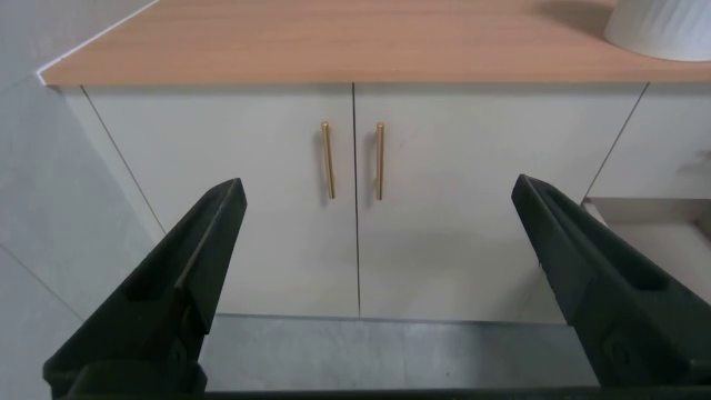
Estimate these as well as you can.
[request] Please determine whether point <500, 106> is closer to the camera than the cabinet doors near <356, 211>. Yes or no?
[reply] yes
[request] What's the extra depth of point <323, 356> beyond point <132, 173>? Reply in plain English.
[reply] With point <132, 173> set to zero depth, point <323, 356> sits at 0.373 metres.
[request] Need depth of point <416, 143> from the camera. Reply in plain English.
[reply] Along the camera's viewing axis, point <416, 143> is 0.528 metres out.
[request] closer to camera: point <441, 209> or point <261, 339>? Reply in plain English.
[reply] Looking at point <441, 209> and point <261, 339>, the camera sits closer to point <441, 209>.
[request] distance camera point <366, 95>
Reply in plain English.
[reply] The z-distance from the camera to point <366, 95> is 0.475 metres.
